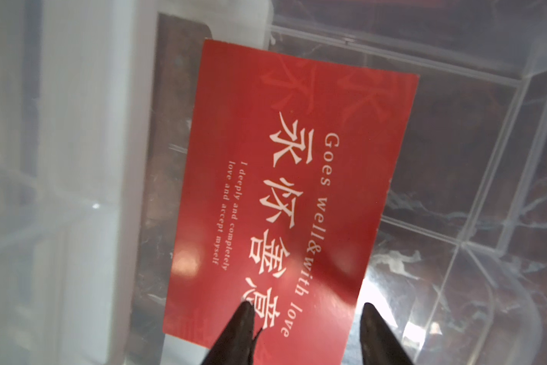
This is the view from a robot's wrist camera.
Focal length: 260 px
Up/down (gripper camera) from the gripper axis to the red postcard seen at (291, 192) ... Up.
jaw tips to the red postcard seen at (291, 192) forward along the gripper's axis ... 31 mm.
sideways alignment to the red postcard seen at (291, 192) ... Left 7 mm.
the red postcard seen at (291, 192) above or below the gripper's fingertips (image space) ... Above.
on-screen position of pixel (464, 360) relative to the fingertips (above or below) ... Below.
